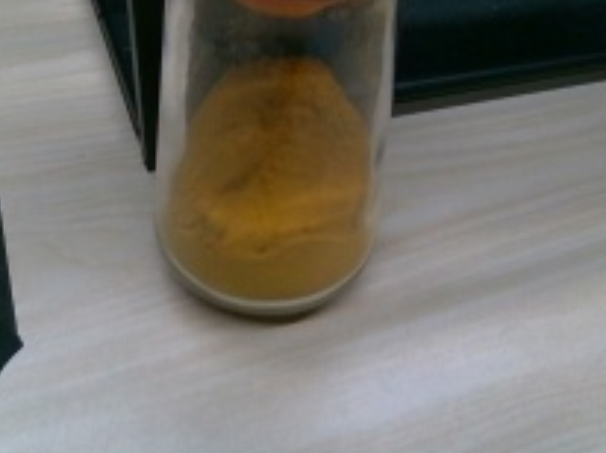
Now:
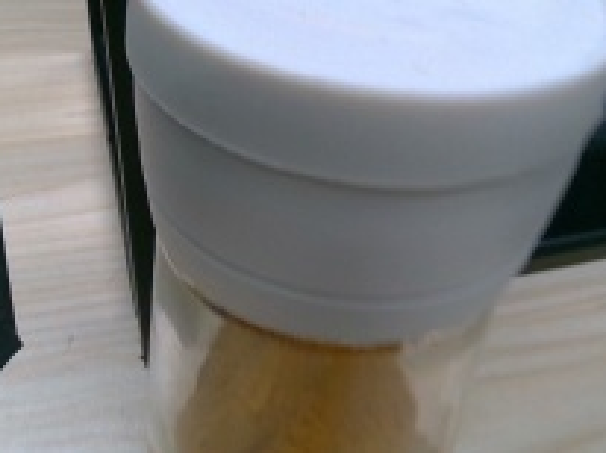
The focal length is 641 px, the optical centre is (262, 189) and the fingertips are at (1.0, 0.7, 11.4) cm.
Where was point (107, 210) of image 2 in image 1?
[103, 70]
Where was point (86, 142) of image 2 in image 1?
[78, 24]
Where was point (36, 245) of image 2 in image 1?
[43, 95]
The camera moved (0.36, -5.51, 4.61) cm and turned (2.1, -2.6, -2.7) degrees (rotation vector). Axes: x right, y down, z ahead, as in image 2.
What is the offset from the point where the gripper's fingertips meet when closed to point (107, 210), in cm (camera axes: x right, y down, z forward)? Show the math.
Same point in image 1: (103, 70)
Lens distortion: small
Corrected for the turn = (103, 70) rotated by (-2.1, 2.6, 2.7) degrees = (140, 89)
Shift in y = 89 - 210 = -121 px
Pixels from centre = 89 - 189 = -100 px
Depth = (focal length * move down - pixels from centre * move ahead) / shift = (641 * (-5.51) - (-100) * 4.61) / (-121) = (-3531.91 - (-461)) / (-121) = -3070.91 / (-121) = 25.4 cm
Right of the camera = (x - centre x) * depth / focal length = (107 - 262) * 25.4 / 641 = -6.1 cm
Down from the camera = (y - centre y) * depth / focal length = (210 - 189) * 25.4 / 641 = 0.8 cm
Offset = (right, down, depth) - fingertips = (-6.1, 0.8, 25.4) - (1.0, 0.7, 11.4) = (-7.1, 0.1, 14.0) cm
If I closed now, would that point be between the fingertips? no
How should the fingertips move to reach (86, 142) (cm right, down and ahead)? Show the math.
Same point in image 1: (78, 24)
Lens distortion: small
Corrected for the turn = (78, 24) rotated by (-2.1, 2.6, 2.7) degrees = (118, 43)
Shift in y = 43 - 142 = -99 px
Pixels from centre = 43 - 189 = -146 px
Depth = (focal length * move down - pixels from centre * move ahead) / shift = (641 * (-5.51) - (-146) * 4.61) / (-99) = (-3531.91 - (-673.06)) / (-99) = -2858.85 / (-99) = 28.9 cm
Right of the camera = (x - centre x) * depth / focal length = (86 - 262) * 28.9 / 641 = -7.9 cm
Down from the camera = (y - centre y) * depth / focal length = (142 - 189) * 28.9 / 641 = -2.1 cm
Offset = (right, down, depth) - fingertips = (-7.9, -2.1, 28.9) - (1.0, 0.7, 11.4) = (-8.9, -2.8, 17.5) cm
If I closed now, would that point be between the fingertips? no
